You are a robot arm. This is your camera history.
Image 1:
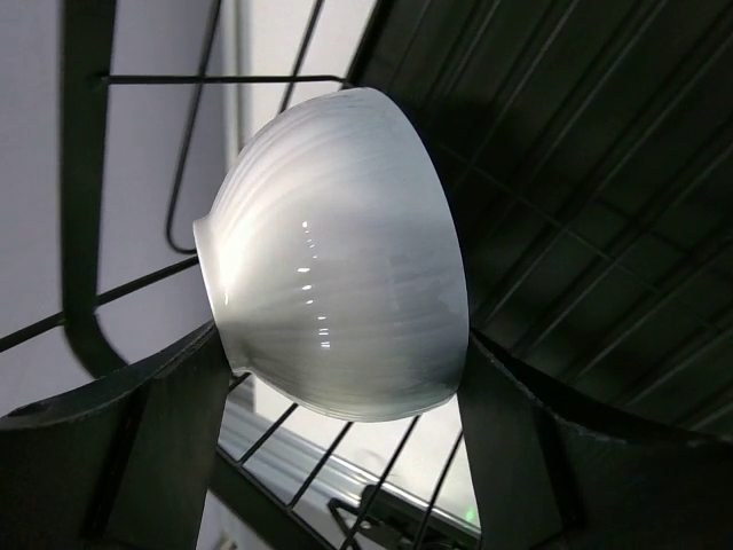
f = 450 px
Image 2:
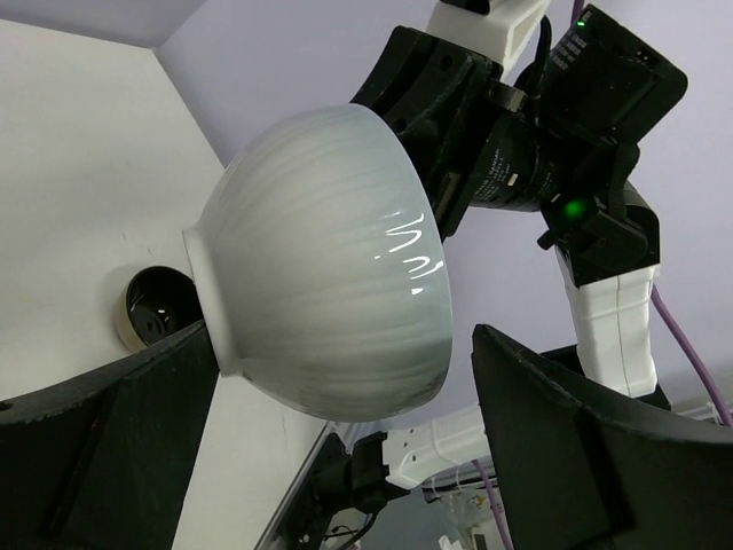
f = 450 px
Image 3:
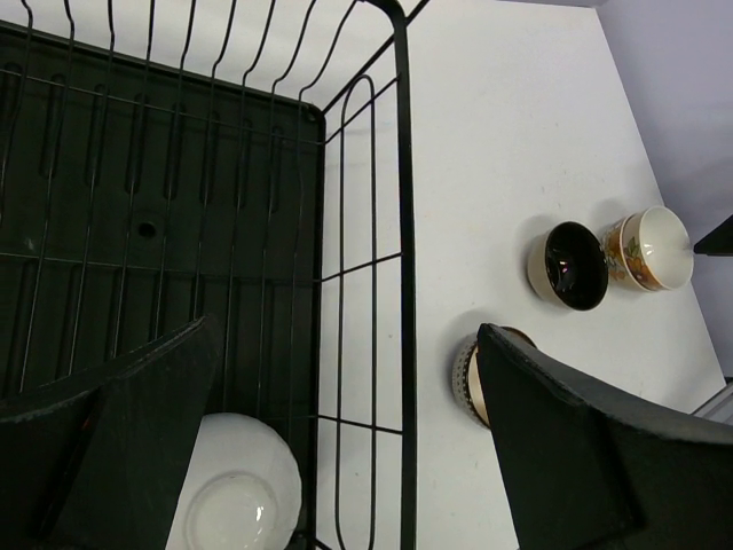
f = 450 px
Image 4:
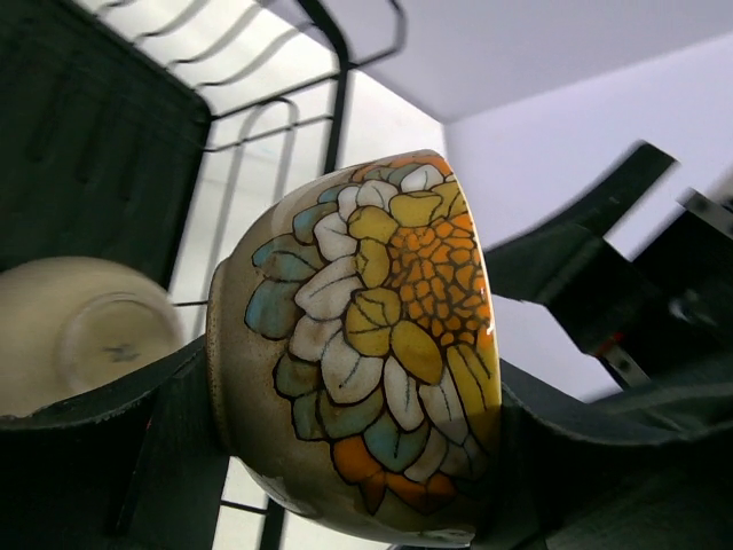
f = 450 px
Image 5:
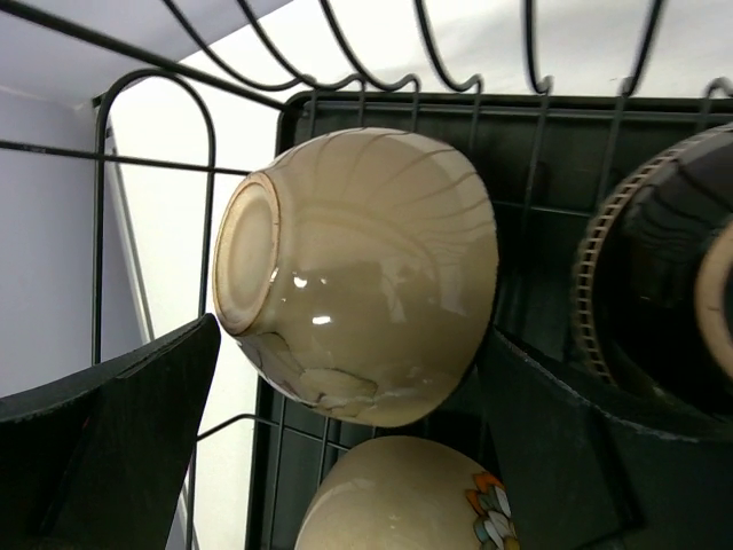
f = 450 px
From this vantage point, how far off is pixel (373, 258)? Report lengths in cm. 11.6
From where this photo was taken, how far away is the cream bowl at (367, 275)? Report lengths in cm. 11.6
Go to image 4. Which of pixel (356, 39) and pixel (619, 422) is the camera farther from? pixel (356, 39)
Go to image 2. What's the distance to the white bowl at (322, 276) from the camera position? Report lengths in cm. 11.8
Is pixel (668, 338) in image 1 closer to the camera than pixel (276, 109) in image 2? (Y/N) Y.
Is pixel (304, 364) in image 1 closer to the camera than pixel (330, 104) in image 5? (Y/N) Y.
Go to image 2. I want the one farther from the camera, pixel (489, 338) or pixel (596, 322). pixel (596, 322)
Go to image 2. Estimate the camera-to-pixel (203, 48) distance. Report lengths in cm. 78.2
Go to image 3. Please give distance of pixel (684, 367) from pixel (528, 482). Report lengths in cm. 77.9
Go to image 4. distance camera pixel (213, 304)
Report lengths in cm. 10.6
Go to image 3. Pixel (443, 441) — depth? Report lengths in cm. 49.0
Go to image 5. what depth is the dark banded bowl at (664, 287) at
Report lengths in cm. 11.3
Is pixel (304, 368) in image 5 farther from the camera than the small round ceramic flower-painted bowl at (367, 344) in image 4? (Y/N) Y.
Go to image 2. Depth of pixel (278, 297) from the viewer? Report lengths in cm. 12.2
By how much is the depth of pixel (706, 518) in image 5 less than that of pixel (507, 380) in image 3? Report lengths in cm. 6.4
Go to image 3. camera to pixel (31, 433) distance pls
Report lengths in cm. 6.4
